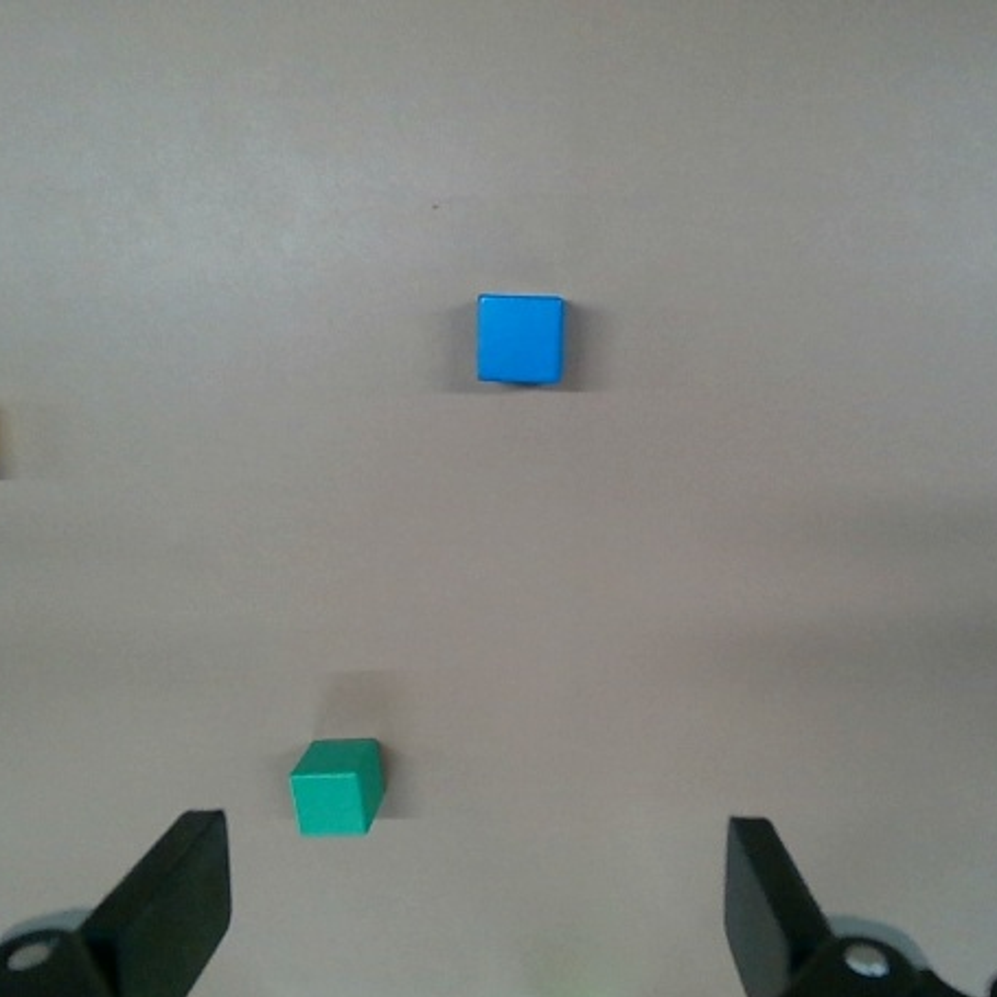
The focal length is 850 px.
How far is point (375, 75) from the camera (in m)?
0.510
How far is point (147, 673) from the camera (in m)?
0.619
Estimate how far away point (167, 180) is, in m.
0.533
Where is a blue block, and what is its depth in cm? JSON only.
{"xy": [520, 327], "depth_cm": 49.6}
